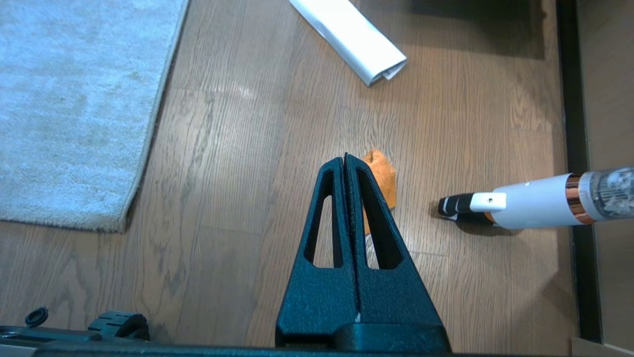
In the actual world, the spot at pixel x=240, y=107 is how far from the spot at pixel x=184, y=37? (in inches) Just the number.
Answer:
8.9
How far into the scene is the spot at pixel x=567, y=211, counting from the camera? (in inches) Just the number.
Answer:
17.8
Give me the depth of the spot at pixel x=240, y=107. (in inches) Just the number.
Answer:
27.6
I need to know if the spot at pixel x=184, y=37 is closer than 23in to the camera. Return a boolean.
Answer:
False
